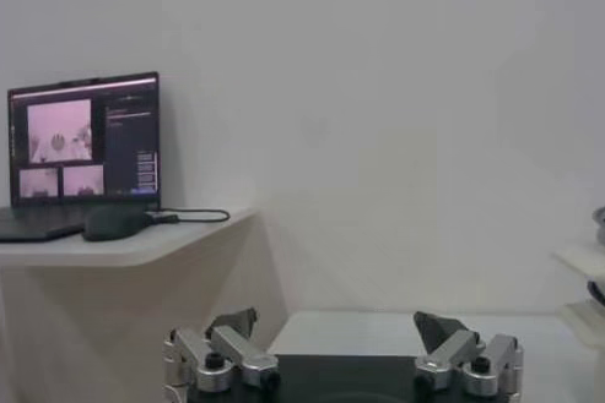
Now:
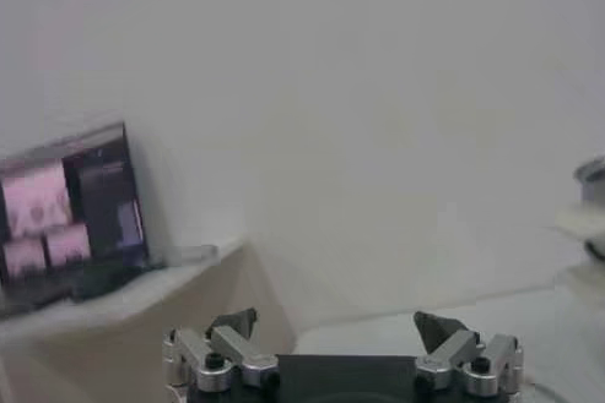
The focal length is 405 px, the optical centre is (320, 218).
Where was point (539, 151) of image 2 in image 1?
[561, 181]
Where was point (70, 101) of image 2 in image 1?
[109, 39]
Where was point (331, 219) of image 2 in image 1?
[344, 207]
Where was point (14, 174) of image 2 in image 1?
[41, 103]
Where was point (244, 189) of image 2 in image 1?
[265, 161]
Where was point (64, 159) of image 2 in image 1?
[93, 99]
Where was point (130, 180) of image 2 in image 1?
[154, 131]
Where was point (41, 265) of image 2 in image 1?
[53, 193]
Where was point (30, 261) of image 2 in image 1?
[43, 187]
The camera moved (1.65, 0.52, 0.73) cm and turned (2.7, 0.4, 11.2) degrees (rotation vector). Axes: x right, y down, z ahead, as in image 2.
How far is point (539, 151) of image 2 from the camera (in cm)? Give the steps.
In image 1: (561, 181)
Lens distortion: small
Without the rotation = (561, 181) rotated by (-2.7, -0.4, -11.2) degrees = (546, 155)
Disparity in x = 546 - 539 = 7 px, too small to triangulate
Depth: about 63.0 cm
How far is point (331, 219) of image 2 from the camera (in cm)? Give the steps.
In image 1: (344, 207)
Lens distortion: small
Without the rotation = (344, 207) rotated by (-2.7, -0.4, -11.2) degrees = (340, 222)
Disparity in x = 340 - 331 = 9 px, too small to triangulate
Depth: about 71.3 cm
